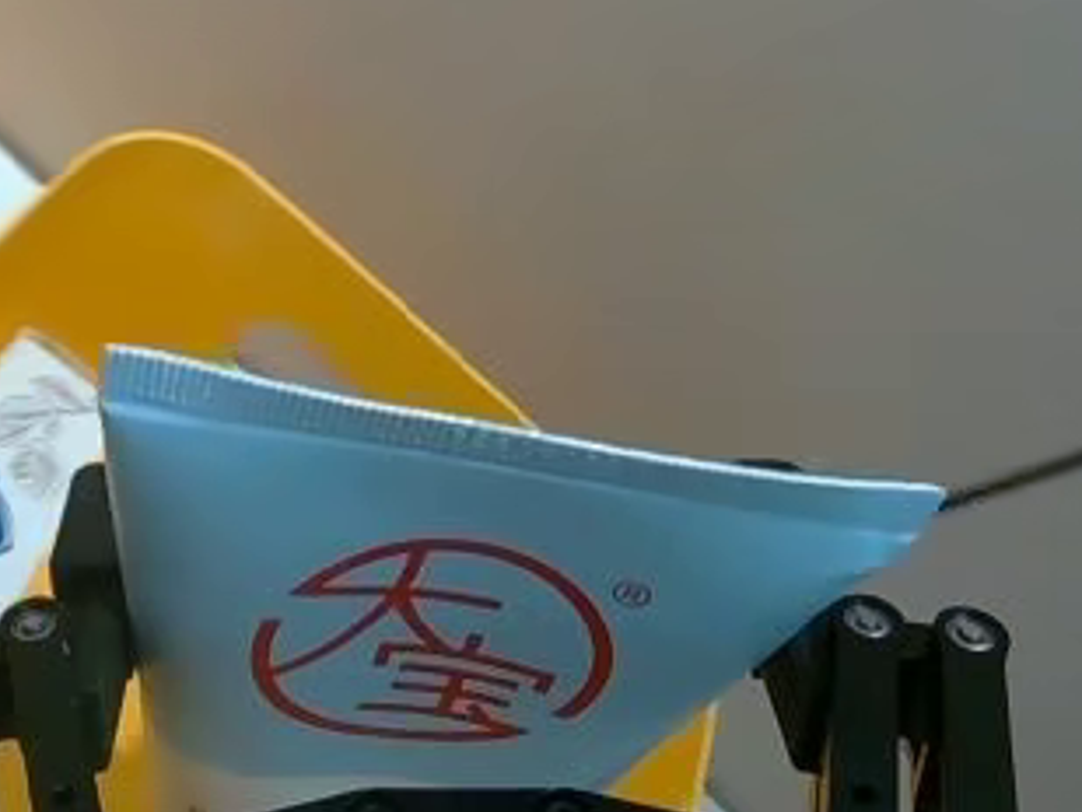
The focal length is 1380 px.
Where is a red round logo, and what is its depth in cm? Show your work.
Pixel: (432, 642)
Opposite edges: (253, 640), (611, 640)
Span in the image = 611 - 253 = 358 px
True span ≈ 3.7 cm
Distance = focal length · true span / span in the image = 1380 · 3.7 / 358 = 14.3 cm
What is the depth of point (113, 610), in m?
0.15
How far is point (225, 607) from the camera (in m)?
0.14
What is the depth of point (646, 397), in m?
0.38
